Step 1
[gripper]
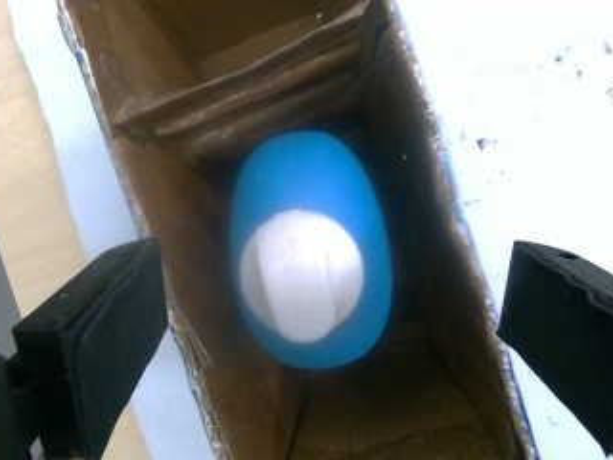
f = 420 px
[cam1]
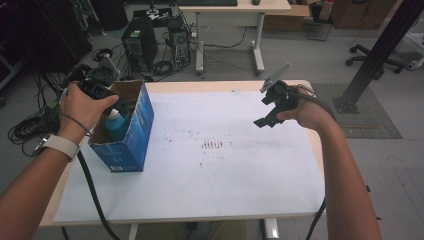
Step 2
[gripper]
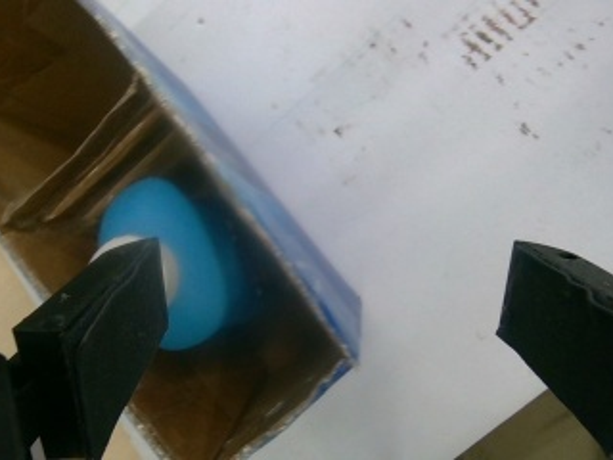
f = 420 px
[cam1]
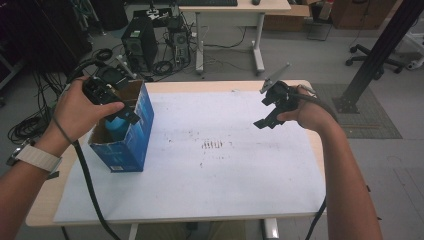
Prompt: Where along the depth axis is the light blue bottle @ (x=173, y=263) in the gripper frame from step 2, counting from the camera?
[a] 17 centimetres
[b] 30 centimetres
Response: a

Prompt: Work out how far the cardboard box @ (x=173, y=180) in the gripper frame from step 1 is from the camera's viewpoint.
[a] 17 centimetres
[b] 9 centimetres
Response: a

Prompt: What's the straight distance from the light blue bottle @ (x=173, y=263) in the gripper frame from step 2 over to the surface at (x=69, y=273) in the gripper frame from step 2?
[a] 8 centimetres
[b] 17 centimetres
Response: a

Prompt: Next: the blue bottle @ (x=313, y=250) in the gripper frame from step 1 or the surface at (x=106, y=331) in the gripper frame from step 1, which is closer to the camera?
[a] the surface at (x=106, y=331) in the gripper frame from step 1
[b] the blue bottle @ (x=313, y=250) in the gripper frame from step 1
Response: a

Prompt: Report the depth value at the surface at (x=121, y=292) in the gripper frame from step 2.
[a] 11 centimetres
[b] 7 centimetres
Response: b

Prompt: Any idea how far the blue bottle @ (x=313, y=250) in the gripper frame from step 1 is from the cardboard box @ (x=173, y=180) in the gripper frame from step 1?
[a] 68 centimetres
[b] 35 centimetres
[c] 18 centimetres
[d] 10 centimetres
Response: d

